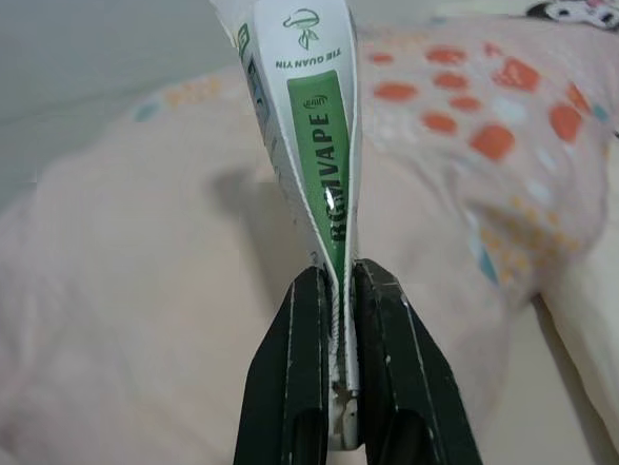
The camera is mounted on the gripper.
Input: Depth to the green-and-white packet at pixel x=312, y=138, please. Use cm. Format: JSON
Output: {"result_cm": 12.9}
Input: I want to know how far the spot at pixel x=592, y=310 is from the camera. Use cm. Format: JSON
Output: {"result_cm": 29.6}
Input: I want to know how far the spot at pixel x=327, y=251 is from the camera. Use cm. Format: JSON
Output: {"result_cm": 11.0}
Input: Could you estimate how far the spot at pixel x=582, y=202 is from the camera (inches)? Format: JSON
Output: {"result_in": 11.2}
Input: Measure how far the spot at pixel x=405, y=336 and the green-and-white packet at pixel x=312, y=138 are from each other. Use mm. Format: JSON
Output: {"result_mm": 72}
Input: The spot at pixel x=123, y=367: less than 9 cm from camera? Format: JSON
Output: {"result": false}
